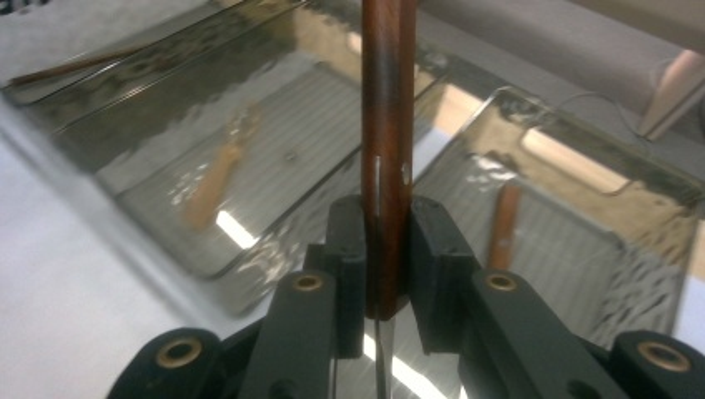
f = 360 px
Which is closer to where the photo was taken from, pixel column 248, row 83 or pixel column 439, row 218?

pixel column 439, row 218

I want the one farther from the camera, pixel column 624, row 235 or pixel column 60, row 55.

pixel column 60, row 55

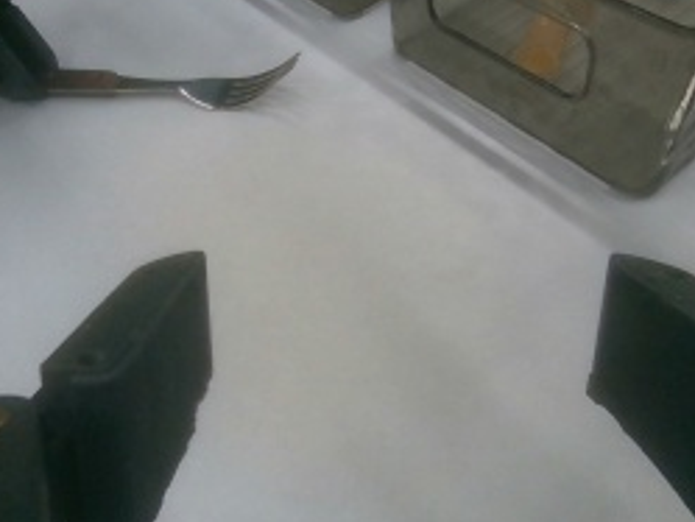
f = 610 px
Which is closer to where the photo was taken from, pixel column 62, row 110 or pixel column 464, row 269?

pixel column 464, row 269

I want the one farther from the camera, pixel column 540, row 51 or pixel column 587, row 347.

pixel column 540, row 51

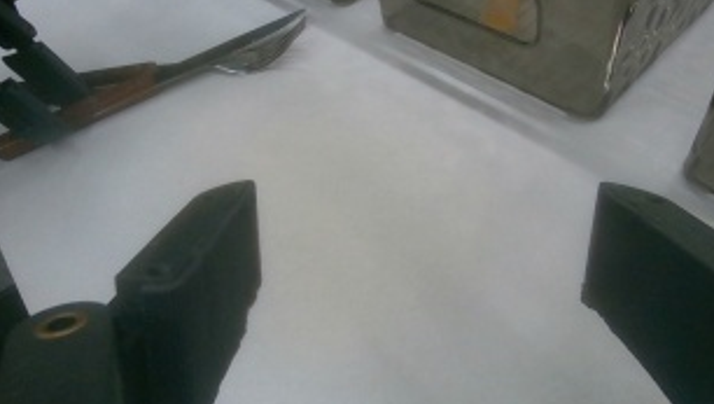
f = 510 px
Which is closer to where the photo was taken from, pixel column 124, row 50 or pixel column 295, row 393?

pixel column 295, row 393

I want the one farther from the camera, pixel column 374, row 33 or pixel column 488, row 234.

pixel column 374, row 33

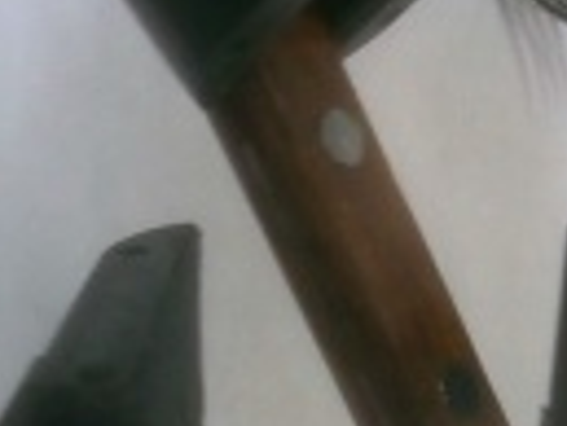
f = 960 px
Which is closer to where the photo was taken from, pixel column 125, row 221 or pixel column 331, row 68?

pixel column 331, row 68

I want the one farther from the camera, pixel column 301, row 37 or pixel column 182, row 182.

pixel column 182, row 182

